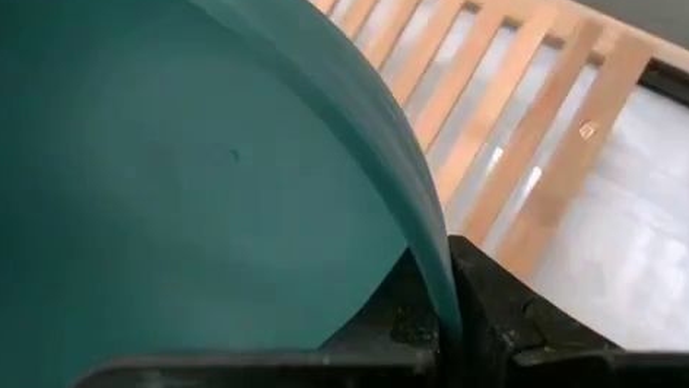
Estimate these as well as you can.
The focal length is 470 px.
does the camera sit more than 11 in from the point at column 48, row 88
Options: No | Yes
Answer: No
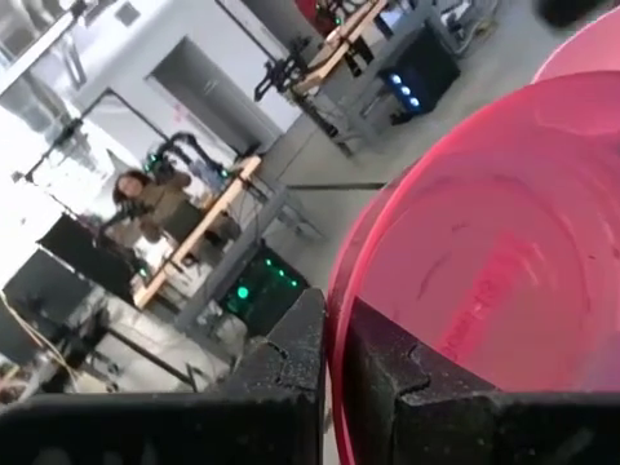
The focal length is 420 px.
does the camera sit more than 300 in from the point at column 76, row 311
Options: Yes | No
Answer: No
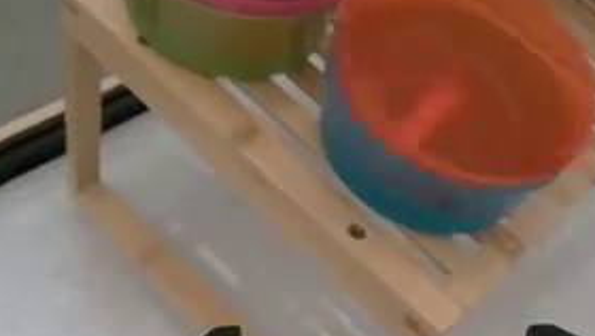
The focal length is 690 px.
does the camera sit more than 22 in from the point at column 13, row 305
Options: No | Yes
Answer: No
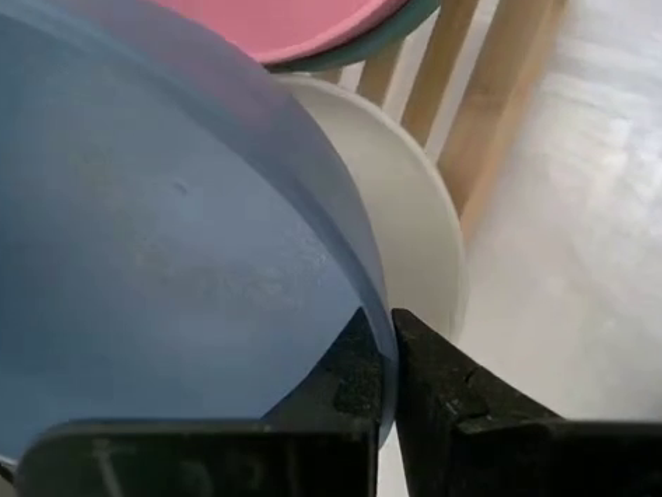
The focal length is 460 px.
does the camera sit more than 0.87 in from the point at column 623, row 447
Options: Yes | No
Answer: Yes
